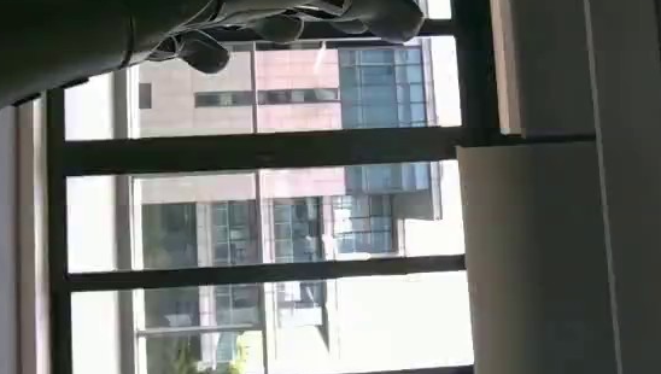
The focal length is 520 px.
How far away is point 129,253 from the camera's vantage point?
2.33 metres

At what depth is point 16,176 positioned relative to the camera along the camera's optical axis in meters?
2.00

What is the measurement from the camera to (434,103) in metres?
2.51

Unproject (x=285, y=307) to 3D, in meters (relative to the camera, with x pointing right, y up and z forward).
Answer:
(-0.213, -0.551, 2.389)

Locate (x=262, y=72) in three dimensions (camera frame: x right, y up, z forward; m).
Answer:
(-0.333, 0.553, 2.468)

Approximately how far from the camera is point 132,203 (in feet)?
7.70

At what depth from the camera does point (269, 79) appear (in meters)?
2.47

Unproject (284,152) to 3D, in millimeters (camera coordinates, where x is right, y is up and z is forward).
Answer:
(-222, 163, 2416)

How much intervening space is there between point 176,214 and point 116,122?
526mm

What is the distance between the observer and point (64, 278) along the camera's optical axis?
7.463 ft

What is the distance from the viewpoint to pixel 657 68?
2.33 m

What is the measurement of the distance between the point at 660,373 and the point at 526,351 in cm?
52.4

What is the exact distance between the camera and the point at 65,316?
2264 mm

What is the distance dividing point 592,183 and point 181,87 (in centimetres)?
192.9

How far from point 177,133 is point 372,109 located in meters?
0.94

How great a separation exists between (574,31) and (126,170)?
215.7cm

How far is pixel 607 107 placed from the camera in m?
2.30

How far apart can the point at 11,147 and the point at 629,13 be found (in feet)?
8.84
